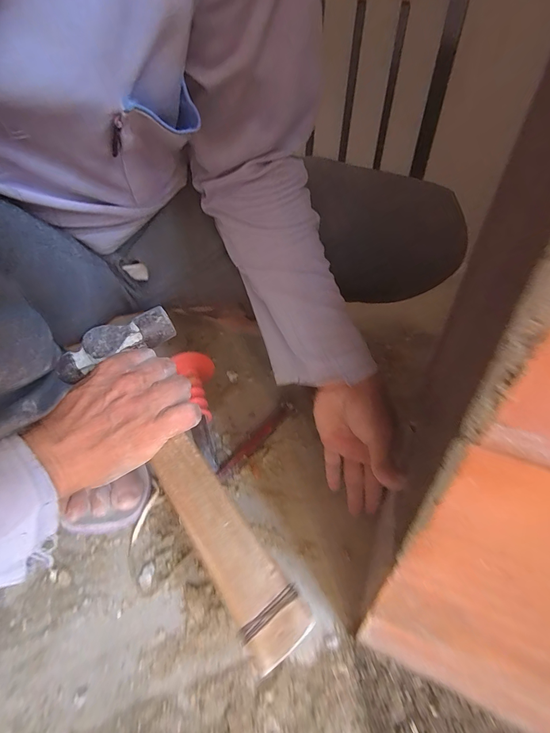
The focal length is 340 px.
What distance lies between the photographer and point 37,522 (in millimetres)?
236

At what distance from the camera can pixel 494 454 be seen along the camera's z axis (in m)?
0.124

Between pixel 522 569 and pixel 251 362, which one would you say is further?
pixel 251 362

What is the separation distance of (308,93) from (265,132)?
39 millimetres

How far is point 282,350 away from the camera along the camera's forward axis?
359 mm

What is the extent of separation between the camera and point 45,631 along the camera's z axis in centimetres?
27.9

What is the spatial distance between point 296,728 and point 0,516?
0.818 feet

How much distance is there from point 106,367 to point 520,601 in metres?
0.294

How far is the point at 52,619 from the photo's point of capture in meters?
0.286

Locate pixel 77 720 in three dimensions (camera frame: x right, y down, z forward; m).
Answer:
(-0.140, 0.252, 0.239)

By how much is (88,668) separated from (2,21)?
0.397 m

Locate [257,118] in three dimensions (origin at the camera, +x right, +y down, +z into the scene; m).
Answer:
(-0.013, -0.182, 0.247)

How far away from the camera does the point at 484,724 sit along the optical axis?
0.239 metres

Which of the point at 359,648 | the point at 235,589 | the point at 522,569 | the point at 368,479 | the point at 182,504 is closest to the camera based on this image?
the point at 522,569

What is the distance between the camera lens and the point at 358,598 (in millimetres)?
300

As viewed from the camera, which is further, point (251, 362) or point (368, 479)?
point (251, 362)

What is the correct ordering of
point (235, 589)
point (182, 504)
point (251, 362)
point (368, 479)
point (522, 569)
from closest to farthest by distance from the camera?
point (522, 569)
point (235, 589)
point (182, 504)
point (368, 479)
point (251, 362)

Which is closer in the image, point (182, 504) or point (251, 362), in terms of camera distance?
point (182, 504)

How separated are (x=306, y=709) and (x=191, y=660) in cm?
9.4

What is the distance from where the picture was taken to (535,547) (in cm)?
14.1

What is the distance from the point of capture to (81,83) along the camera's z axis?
15.9cm

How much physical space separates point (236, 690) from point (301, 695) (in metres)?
0.049

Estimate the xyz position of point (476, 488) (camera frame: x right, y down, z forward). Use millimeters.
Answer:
(82, 50, 138)
